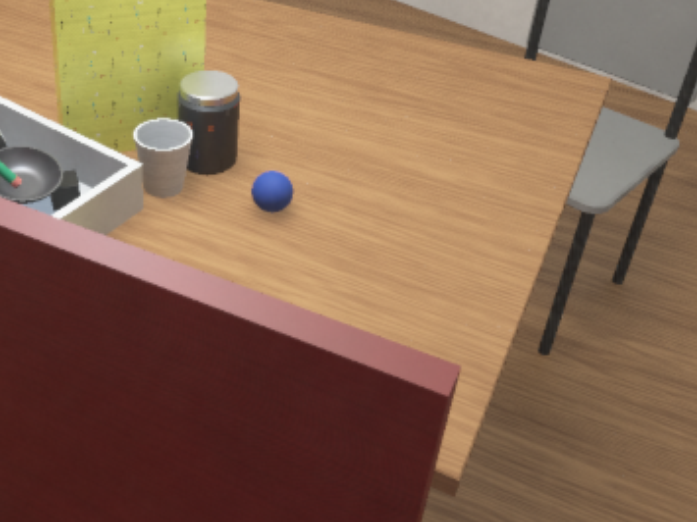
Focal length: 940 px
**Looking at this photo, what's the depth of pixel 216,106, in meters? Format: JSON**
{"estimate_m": 1.28}

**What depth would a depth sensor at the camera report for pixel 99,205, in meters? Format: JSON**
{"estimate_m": 1.17}

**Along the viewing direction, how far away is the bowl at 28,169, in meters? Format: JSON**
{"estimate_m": 1.23}

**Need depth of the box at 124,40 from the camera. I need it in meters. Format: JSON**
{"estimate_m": 1.26}

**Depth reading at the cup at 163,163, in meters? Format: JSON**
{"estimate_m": 1.25}

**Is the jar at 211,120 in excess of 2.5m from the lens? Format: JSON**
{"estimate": false}

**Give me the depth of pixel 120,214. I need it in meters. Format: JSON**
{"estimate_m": 1.23}

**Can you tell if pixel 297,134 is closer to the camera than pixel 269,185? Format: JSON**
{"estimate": false}

